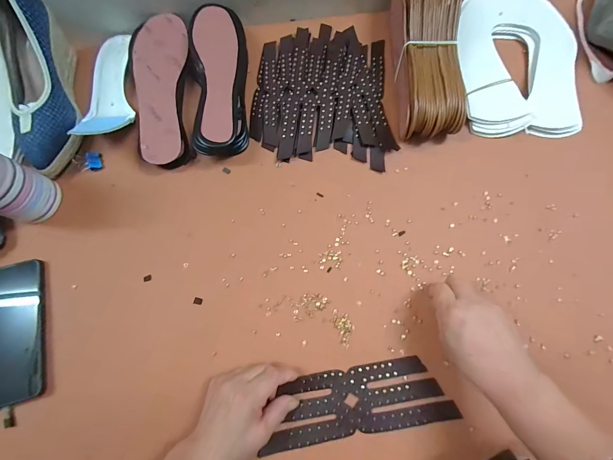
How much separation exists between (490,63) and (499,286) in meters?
0.318

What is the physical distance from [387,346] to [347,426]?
9.7 centimetres

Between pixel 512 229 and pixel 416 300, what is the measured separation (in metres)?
0.161

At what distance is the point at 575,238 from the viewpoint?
1.339ft

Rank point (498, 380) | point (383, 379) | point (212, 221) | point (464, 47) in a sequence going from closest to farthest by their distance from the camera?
point (498, 380)
point (383, 379)
point (212, 221)
point (464, 47)

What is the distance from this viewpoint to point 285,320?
0.381 metres

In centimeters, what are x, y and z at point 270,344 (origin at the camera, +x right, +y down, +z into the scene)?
(-4.4, 13.6, 37.4)

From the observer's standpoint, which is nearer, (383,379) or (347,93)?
(383,379)

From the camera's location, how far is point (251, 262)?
0.397 metres

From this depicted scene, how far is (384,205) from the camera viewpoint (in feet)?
1.380

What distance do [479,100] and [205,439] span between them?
0.535 meters

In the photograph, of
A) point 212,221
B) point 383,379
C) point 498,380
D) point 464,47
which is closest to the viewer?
point 498,380

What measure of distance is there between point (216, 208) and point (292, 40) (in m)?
0.288

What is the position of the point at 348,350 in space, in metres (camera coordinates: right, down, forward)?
(0.049, 0.143, 0.377)

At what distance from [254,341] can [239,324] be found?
0.027 m

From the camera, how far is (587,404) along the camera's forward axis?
1.204ft

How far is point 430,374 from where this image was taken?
14.72 inches

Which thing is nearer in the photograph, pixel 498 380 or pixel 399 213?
pixel 498 380

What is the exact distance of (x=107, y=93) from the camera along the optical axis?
42.5cm

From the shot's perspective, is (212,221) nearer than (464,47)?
Yes

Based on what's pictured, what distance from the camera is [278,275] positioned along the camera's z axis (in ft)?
1.289

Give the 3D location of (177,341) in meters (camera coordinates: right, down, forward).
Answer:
(-0.157, 0.134, 0.374)

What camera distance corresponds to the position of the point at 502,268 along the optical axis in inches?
15.90
